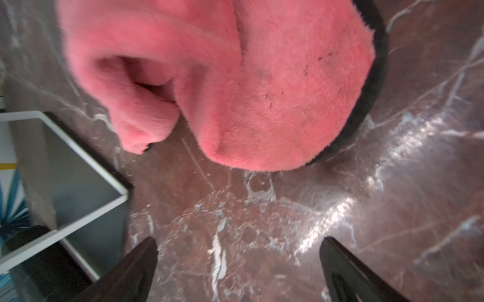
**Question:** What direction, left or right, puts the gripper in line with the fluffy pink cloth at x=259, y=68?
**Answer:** I'm going with right.

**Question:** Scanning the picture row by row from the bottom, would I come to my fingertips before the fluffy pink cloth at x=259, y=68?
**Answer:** Yes.

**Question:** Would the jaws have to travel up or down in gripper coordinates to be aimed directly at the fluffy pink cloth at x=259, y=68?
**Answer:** You'd move up.

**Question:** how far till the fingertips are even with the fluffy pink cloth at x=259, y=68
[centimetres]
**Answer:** Close to 6.5 cm.

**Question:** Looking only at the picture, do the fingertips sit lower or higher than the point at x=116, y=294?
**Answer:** The fingertips are higher in the picture.

